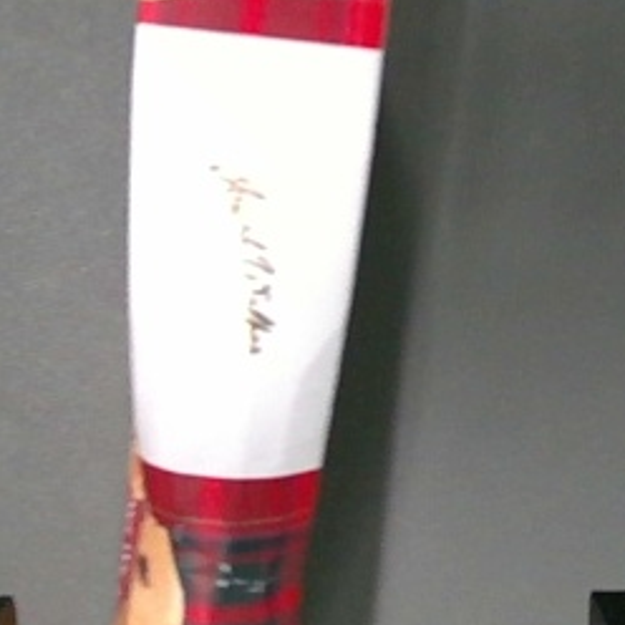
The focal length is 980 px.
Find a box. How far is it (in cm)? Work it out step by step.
Position in the image: (240, 396)
Endpoints: (133, 384), (334, 400)
Span in the image = √((334 - 133)² + (400 - 384)²) = 202 px
True span ≈ 3.7 cm
Depth = focal length × true span / span in the image = 980 × 3.7 / 202 = 18.0 cm
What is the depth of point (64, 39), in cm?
22.9
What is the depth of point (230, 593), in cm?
18.0
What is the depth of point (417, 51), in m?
0.236
